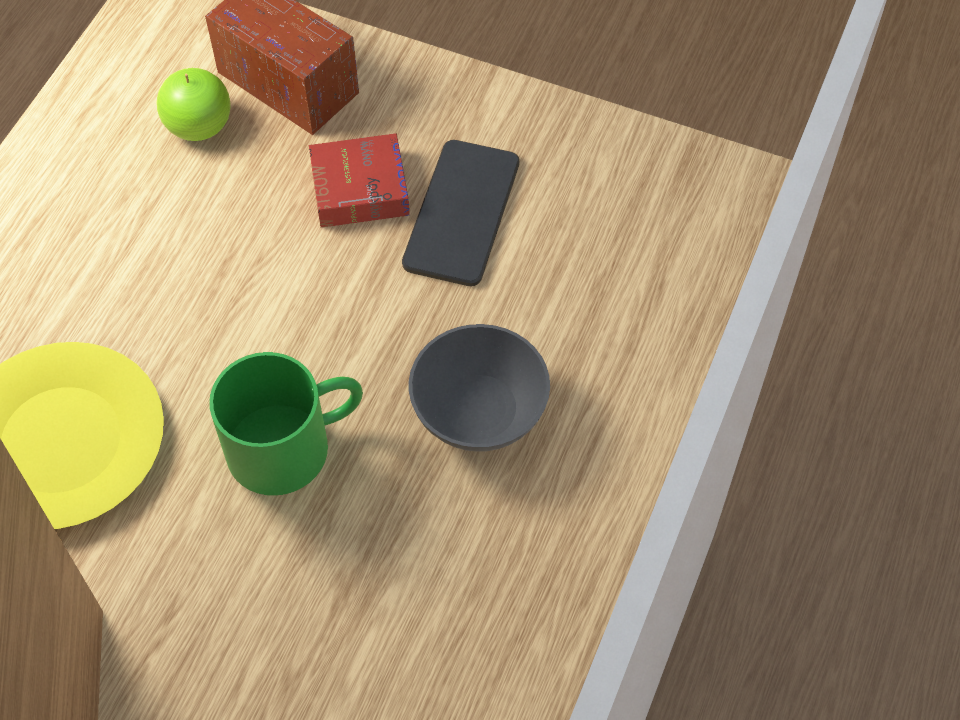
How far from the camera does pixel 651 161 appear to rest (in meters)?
1.404

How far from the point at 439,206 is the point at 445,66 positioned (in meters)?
0.174

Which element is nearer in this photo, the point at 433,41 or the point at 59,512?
the point at 59,512

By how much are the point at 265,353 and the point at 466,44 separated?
1.509 m

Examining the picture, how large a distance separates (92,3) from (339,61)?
1.425 m

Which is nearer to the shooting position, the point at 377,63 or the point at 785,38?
the point at 377,63

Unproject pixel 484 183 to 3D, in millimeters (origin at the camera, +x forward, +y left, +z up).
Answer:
(1381, -4, 162)

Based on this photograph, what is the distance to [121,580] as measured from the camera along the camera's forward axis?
1192mm

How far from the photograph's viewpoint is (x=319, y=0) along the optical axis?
265.2 cm

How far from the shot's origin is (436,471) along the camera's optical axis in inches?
48.85

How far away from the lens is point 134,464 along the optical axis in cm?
123.0

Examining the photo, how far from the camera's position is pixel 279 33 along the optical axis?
1.380 meters

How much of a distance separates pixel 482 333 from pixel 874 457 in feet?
3.610

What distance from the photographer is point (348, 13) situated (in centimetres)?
263.6

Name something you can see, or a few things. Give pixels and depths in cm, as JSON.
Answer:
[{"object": "phone", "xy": [461, 213], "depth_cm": 136.4}, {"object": "plate", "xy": [79, 427], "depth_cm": 125.8}]

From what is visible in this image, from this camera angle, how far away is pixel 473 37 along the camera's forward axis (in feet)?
8.554

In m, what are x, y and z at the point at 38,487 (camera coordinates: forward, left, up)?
(1.229, 0.360, -0.104)
